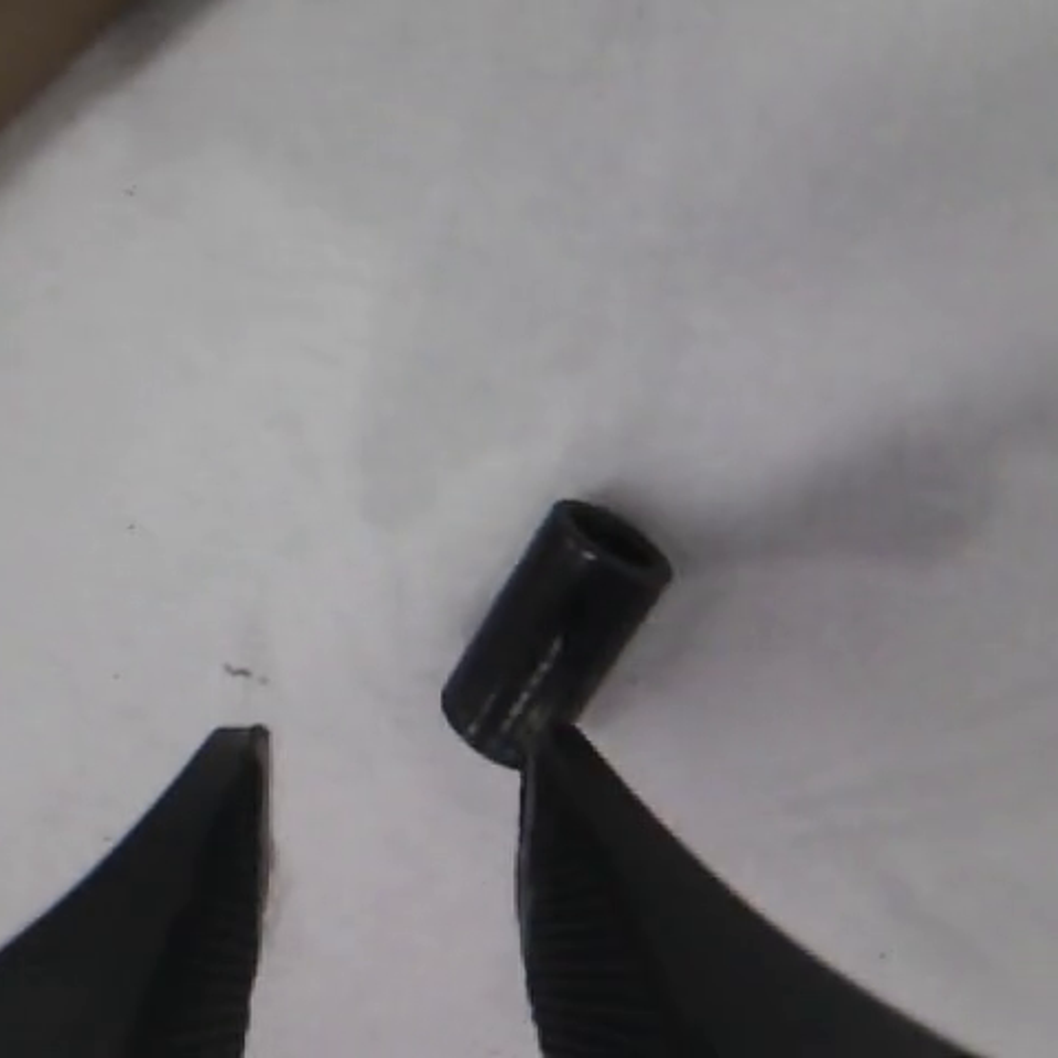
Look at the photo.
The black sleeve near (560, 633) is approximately 1.8 cm in width.
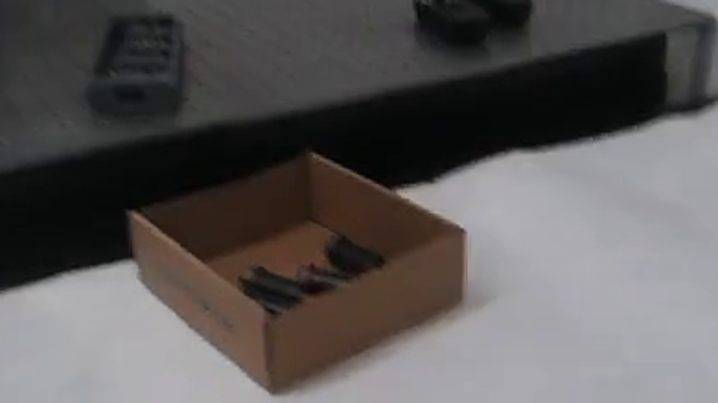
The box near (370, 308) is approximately 17.5 cm in width.
